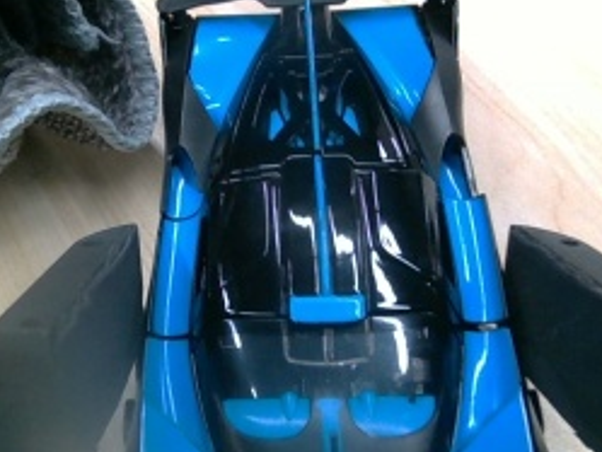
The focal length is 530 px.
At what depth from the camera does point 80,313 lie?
0.218 feet

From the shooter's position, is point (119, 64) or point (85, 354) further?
point (119, 64)

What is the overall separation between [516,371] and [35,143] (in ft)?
0.427

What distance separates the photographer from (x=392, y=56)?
0.095 metres

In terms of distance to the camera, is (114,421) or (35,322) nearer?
(35,322)

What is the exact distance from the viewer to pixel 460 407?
0.083 meters

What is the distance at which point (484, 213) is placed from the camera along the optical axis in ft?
0.281

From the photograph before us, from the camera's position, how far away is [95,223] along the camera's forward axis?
0.421ft

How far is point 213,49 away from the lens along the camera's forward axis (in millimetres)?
98

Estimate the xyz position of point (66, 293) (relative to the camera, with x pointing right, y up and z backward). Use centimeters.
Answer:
(-3.1, -0.9, -6.8)

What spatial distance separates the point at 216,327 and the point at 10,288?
61 mm

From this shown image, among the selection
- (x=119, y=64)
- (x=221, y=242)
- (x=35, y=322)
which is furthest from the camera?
(x=119, y=64)

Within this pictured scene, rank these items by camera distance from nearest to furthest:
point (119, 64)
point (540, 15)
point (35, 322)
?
point (35, 322) < point (119, 64) < point (540, 15)

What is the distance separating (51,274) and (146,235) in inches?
2.14

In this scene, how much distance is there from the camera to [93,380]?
70 mm

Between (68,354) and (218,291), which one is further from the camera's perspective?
(218,291)

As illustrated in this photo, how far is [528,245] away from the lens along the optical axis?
8.3cm

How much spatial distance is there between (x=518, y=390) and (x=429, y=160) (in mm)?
37

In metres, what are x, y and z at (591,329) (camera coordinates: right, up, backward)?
(0.038, -0.014, -0.071)

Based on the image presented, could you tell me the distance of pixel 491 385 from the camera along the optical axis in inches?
3.08

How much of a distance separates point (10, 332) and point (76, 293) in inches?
0.40

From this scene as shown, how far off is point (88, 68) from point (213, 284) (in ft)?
0.197

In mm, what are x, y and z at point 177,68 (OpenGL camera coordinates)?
(-23, 30, -98)
